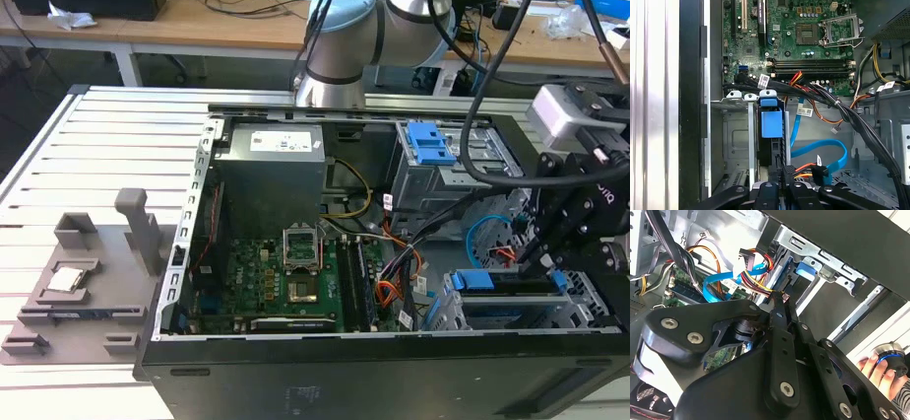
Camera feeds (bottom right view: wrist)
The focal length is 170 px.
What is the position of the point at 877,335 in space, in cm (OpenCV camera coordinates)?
(23.9, 4.6, 37.9)

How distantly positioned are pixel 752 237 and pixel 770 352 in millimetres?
250

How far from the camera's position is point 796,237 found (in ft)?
0.410

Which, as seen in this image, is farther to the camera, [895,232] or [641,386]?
[641,386]

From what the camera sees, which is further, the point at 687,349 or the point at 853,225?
the point at 853,225

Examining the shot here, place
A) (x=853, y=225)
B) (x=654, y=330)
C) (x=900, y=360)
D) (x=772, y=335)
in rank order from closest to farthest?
(x=654, y=330), (x=772, y=335), (x=853, y=225), (x=900, y=360)

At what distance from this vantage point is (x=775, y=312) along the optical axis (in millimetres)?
124

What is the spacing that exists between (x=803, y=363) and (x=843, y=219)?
0.096 meters

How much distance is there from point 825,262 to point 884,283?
0.049m

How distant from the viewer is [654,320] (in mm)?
68

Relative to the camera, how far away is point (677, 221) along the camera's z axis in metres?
0.224

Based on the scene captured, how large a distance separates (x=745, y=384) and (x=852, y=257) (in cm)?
11.4

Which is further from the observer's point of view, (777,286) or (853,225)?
(777,286)

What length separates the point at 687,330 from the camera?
71 mm

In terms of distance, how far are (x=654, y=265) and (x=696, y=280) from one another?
0.182 ft

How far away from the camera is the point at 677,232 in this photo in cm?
23.2

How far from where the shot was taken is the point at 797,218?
0.375ft

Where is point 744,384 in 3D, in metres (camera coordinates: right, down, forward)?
(-0.009, 0.026, 0.065)

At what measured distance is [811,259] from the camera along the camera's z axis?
14.2 cm

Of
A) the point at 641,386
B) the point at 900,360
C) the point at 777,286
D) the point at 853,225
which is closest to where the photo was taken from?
the point at 853,225

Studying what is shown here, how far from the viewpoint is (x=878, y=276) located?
0.132 metres

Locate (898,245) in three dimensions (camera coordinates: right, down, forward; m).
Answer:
(0.090, -0.048, 0.119)

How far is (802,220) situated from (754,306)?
66 millimetres
